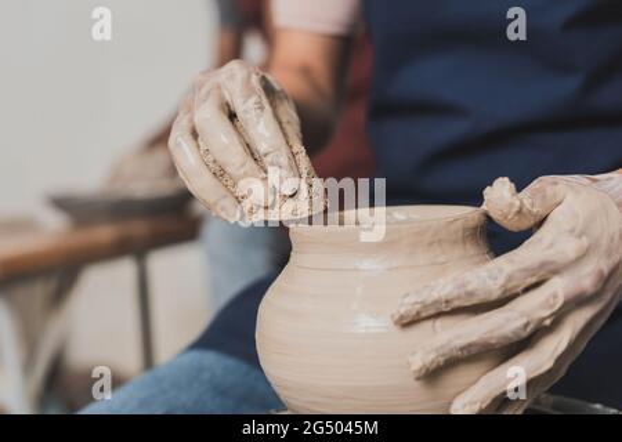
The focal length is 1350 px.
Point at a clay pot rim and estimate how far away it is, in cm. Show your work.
Pixel: (401, 223)
Edges: (290, 227), (483, 209)
Size in pixels = sqrt((483 - 290)^2 + (227 - 209)^2) = 194 px
Physical size: about 13.9 cm
Depth = focal length * physical size / size in pixels = 1350 * 13.9 / 194 = 96.7 cm
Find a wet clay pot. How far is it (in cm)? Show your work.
Pixel: (357, 308)
Edges: (282, 397), (478, 209)
Size in pixels = sqrt((478 - 282)^2 + (397 - 209)^2) = 272 px
Physical size: about 19.0 cm
Depth = focal length * physical size / size in pixels = 1350 * 19.0 / 272 = 94.3 cm
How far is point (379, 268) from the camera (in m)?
0.945
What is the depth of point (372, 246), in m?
0.948
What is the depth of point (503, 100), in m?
1.207
